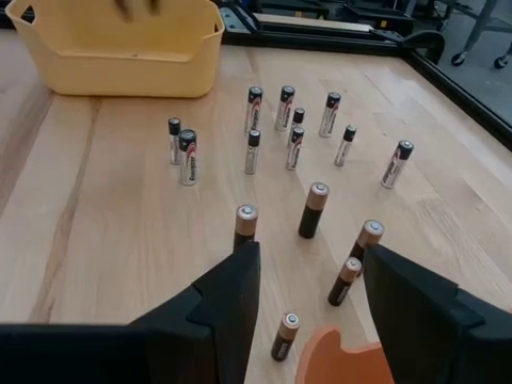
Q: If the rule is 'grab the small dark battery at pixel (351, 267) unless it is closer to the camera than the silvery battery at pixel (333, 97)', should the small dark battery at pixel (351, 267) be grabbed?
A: no
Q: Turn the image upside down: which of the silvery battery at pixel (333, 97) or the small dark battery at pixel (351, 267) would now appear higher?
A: the small dark battery
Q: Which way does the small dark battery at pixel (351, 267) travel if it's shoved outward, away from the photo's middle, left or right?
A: right
